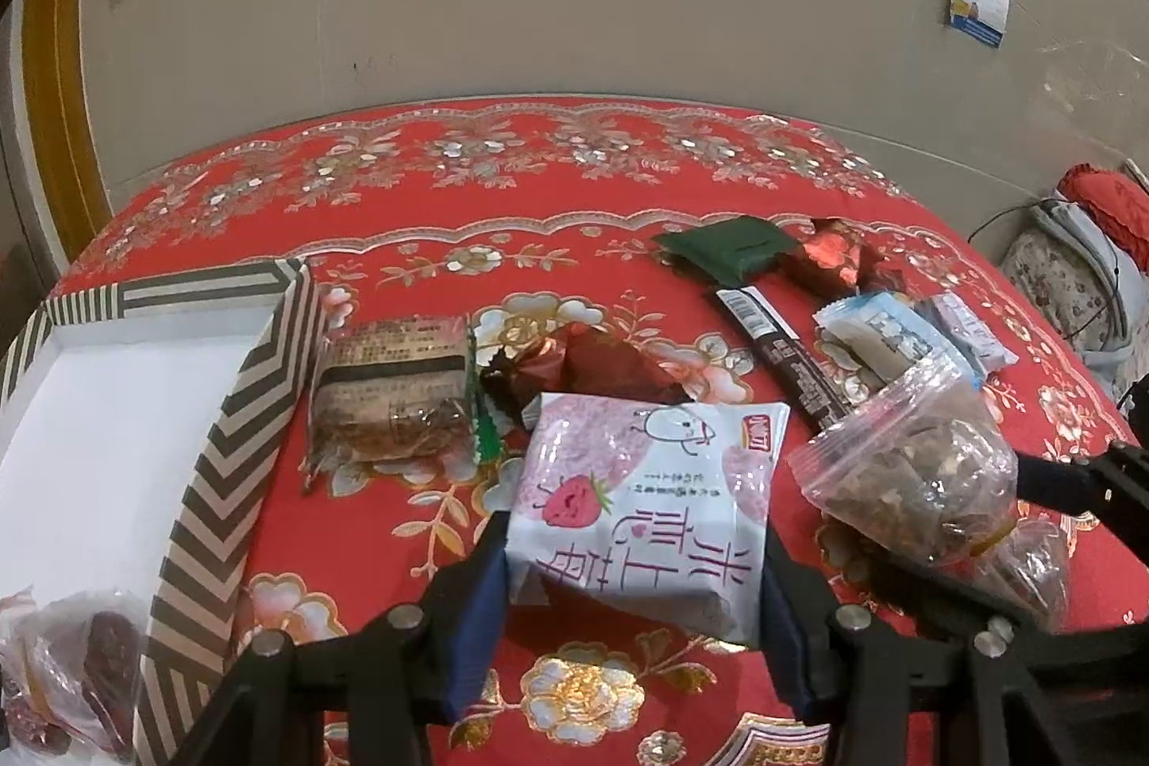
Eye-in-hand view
Would the white-and-pink strawberry-print snack packet at pixel (640, 506) make it through a 8 cm-wide passage? Answer in JSON.
Answer: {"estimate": true}
What is the distance between the green packet at pixel (737, 248) and the white-and-pink strawberry-print snack packet at pixel (640, 506), measured point to point? Answer in centimetres. Answer in JSON.
Answer: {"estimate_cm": 18.4}
